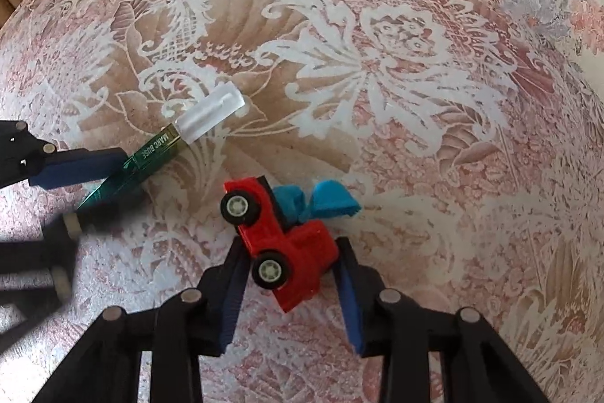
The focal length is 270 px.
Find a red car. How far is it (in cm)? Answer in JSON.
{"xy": [291, 257], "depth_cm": 9.2}
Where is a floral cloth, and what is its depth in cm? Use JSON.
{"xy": [492, 175], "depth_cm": 12.7}
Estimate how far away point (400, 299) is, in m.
0.07
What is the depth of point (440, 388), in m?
0.10
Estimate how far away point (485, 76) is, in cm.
14.6
